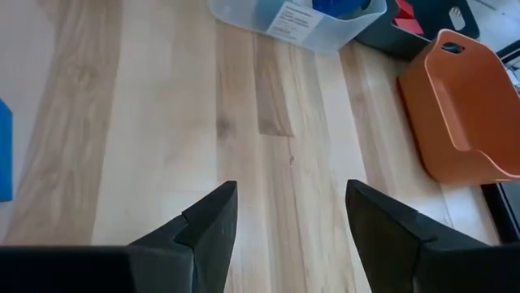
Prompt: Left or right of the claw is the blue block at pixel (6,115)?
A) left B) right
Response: A

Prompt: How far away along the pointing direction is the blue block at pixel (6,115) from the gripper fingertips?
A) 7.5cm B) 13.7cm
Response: A

